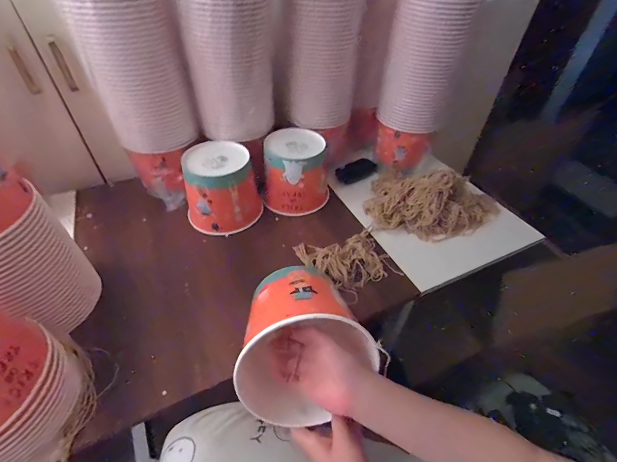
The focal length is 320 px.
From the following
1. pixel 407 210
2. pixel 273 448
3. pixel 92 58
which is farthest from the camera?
pixel 407 210

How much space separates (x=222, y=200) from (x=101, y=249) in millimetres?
275

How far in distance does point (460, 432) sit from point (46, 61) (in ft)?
3.092

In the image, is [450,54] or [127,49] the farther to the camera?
[450,54]

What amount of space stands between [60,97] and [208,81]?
1.179ft

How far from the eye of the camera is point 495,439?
342 mm

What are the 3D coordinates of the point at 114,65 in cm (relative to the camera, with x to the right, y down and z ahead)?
(-33.3, -28.6, 54.4)

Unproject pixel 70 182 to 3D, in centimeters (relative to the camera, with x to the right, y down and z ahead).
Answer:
(-60.6, -12.3, 80.4)

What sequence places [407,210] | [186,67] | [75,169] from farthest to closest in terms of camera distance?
[75,169]
[407,210]
[186,67]

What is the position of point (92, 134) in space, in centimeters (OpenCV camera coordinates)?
(-52.6, -23.6, 77.0)

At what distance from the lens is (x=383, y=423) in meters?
0.357

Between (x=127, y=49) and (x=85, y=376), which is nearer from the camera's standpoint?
(x=85, y=376)

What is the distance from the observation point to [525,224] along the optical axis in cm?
77.5

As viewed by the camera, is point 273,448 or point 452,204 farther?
point 452,204

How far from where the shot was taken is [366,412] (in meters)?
0.360

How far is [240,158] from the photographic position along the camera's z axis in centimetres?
64.7

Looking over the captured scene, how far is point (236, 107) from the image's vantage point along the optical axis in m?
0.636

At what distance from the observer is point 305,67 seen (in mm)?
704

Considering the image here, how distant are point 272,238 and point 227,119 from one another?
26.8 cm

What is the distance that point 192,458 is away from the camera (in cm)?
35.1

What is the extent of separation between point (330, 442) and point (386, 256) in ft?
1.196

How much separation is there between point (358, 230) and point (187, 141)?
42.3cm

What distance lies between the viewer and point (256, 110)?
2.208 feet
